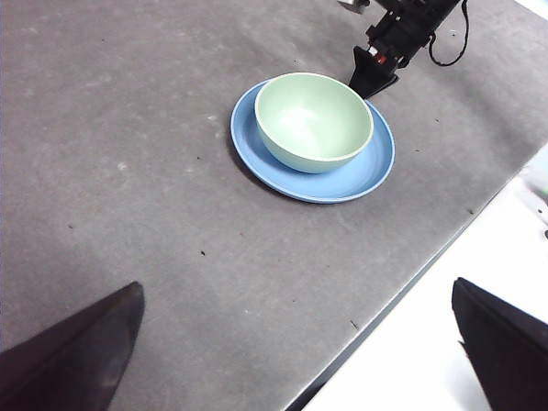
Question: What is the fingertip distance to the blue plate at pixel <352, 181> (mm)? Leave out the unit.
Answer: 372

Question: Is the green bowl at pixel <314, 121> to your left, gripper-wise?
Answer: No.

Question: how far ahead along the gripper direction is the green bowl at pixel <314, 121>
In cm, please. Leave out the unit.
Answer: 43.3

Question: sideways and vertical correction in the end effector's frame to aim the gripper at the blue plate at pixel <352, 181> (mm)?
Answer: 61 right, then 89 down

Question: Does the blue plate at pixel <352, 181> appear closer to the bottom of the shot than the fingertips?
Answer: No.

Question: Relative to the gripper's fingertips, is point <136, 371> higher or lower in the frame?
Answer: Lower.

